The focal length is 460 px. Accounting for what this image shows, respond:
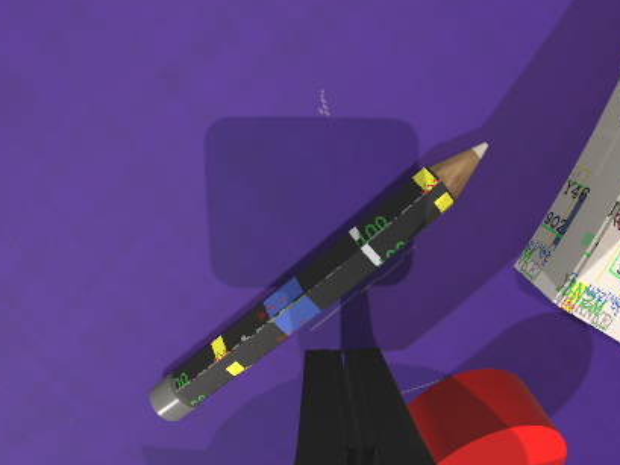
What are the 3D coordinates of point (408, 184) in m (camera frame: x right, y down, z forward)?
(0.019, -0.009, 0.088)

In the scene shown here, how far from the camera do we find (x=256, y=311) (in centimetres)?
9.5

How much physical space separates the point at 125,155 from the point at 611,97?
0.11 m

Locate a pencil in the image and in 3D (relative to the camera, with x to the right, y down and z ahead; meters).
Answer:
(317, 285), at (0.001, 0.010, 0.089)

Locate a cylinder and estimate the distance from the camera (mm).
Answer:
(488, 443), 92 mm

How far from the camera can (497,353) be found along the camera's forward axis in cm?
11.1

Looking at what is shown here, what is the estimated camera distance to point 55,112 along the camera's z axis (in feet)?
0.27

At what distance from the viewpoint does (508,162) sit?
0.307ft

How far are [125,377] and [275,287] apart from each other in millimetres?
47

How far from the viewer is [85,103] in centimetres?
8.3

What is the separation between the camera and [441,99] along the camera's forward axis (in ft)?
0.29

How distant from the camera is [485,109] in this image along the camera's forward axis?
8.9cm

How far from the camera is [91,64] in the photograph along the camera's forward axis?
80mm

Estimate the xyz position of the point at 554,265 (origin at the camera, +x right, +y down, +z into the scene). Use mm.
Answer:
(52, 8, 89)
